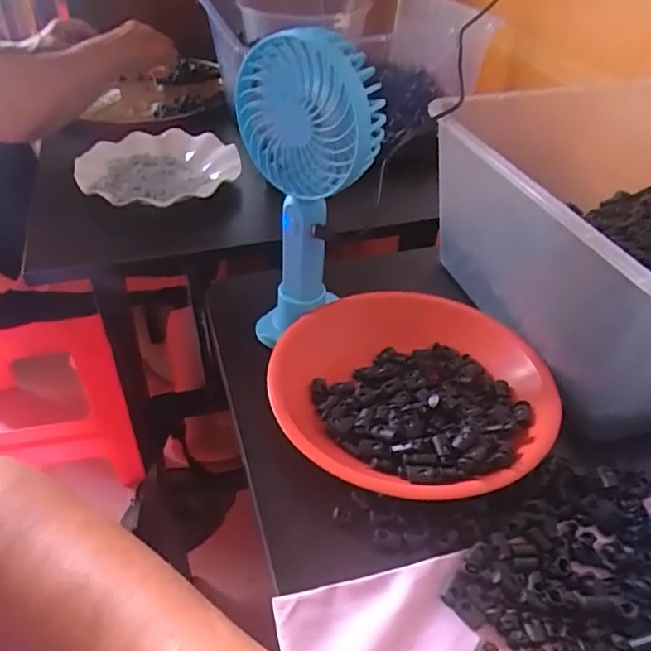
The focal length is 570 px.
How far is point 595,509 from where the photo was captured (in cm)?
34.4

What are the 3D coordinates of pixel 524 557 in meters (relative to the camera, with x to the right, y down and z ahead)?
(0.111, 0.130, 0.321)

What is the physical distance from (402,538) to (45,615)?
0.620 feet

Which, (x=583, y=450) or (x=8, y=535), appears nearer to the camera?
(x=8, y=535)

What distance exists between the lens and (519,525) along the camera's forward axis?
0.33 metres

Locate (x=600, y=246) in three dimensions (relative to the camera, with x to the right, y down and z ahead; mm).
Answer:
(151, -43, 328)

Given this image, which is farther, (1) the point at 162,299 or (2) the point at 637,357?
(1) the point at 162,299

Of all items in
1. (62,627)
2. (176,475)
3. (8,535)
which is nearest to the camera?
(62,627)

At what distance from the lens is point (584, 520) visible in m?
0.34

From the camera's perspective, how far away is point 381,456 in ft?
1.21

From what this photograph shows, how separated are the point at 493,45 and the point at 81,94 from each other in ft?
1.86

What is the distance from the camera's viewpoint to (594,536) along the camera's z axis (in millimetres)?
336

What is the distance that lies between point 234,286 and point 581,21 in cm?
59.1

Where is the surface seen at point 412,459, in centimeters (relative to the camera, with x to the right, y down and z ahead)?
(5.3, 8.3, 35.4)

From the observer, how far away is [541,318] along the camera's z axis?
421mm

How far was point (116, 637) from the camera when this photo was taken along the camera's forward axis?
23.7cm

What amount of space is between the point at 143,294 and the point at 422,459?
79.5 centimetres

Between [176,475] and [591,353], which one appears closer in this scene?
[591,353]

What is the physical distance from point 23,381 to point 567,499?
1.52 meters

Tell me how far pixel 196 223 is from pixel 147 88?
0.44m

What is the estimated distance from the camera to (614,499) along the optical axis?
350 millimetres

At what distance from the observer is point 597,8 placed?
2.427ft

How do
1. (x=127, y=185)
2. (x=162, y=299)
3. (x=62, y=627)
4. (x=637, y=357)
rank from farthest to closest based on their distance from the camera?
(x=162, y=299), (x=127, y=185), (x=637, y=357), (x=62, y=627)
